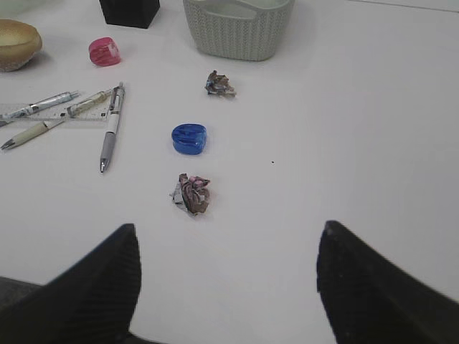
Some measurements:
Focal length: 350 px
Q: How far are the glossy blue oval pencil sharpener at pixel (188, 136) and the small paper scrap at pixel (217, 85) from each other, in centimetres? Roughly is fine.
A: 9 cm
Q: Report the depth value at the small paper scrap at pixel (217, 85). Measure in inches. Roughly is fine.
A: 18 in
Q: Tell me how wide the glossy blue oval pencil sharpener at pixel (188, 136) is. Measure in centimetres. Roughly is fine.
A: 4 cm
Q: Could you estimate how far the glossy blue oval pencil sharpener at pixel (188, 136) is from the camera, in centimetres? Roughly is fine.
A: 42 cm
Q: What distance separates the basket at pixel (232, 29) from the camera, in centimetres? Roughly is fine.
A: 48 cm
